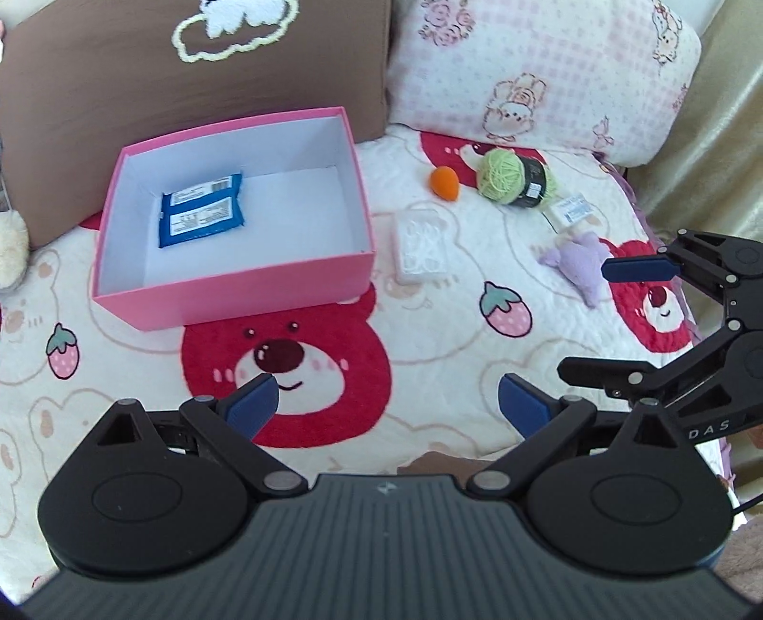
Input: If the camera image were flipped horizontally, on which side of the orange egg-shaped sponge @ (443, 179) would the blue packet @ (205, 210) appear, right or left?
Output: right
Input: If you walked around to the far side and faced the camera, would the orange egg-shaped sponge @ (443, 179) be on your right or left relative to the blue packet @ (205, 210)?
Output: left
